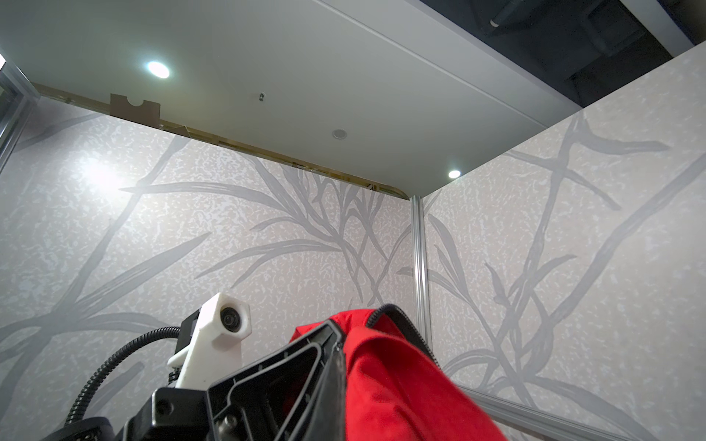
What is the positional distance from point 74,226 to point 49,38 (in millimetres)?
2003

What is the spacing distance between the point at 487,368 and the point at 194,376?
66.2 centimetres

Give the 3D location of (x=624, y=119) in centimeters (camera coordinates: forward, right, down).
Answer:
(44.6, 50.5, -17.5)

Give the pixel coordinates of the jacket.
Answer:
[390,374]

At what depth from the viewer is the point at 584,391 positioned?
43.5cm

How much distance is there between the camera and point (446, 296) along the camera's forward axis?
2.425 feet

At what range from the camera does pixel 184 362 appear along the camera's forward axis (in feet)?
0.56

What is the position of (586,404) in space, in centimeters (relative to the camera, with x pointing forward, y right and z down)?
(43.1, 42.3, 29.6)

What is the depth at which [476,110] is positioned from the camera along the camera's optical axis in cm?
196.7

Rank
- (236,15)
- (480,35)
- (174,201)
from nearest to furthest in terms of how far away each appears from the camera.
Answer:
(174,201), (236,15), (480,35)

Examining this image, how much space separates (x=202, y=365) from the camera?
165mm

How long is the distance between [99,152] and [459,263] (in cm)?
93.6

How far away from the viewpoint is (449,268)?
0.74 m

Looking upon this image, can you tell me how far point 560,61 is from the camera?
6.455ft

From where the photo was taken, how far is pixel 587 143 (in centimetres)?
48.8

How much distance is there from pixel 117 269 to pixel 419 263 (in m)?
0.79

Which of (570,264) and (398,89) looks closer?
(570,264)

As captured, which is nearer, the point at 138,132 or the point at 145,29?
the point at 138,132
